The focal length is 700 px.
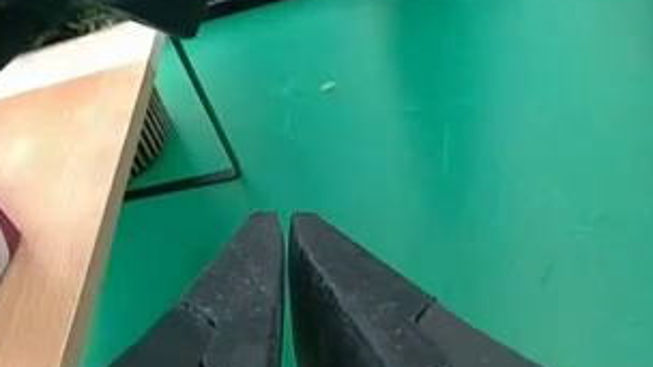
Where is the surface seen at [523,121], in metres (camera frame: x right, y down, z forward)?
(0.127, -0.042, 0.480)

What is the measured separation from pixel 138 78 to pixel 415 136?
20.8 centimetres

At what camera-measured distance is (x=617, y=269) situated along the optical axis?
0.391m

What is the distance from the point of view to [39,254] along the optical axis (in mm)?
293

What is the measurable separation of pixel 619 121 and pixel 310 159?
7.86 inches

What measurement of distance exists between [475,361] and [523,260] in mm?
356

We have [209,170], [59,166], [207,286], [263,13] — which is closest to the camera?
[207,286]

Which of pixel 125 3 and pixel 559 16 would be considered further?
pixel 559 16

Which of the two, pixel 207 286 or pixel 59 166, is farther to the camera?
pixel 59 166

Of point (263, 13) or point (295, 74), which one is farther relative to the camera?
point (263, 13)

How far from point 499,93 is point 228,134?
0.204 m

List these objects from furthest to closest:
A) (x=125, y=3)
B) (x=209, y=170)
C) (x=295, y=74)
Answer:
(x=295, y=74) → (x=209, y=170) → (x=125, y=3)

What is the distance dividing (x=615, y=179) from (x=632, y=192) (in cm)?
1.3

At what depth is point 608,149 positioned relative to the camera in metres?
0.447

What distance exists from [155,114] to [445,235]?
26.2 cm

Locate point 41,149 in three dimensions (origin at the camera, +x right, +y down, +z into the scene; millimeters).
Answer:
(-150, -18, 349)

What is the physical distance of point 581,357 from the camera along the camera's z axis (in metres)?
0.365

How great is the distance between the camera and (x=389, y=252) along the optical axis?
1.430 feet

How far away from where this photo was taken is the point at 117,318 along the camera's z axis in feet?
1.487

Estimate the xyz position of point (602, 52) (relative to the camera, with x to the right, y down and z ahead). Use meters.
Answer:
(0.188, -0.092, 0.506)

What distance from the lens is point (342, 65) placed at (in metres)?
0.573

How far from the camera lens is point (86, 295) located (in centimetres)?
27.5

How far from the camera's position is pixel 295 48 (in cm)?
60.8
